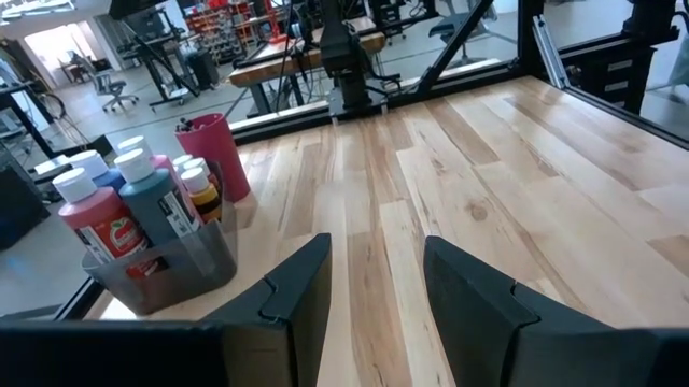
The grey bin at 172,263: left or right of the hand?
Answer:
left
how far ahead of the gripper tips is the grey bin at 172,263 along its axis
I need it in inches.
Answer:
8.6
